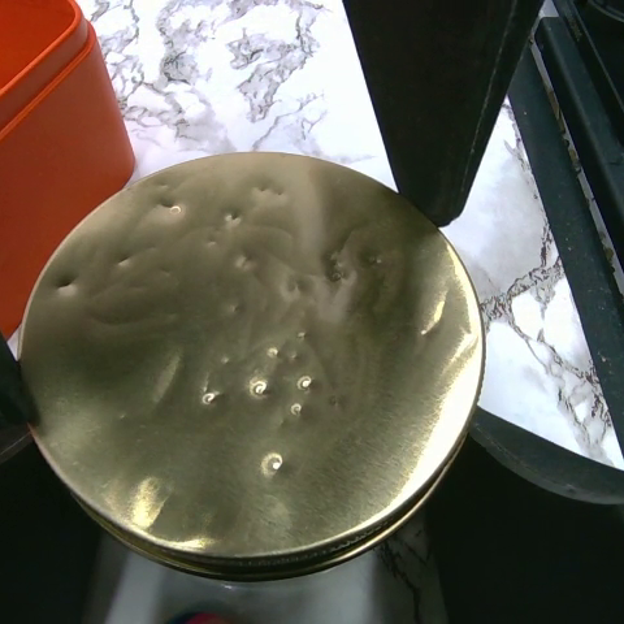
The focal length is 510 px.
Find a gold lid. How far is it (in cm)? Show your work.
Position in the image: (252, 351)
Endpoints: (96, 517), (409, 204)
Span in pixels = √((409 - 96)² + (517 - 204)²) = 443 px
Actual span ≈ 7.8 cm
Distance from the camera = focal length · actual span / span in pixels = 510 · 7.8 / 443 = 9.0 cm
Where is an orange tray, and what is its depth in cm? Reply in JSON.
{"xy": [44, 152], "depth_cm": 15.4}
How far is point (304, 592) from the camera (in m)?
0.124
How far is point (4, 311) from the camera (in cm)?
15.8
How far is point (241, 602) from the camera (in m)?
0.123
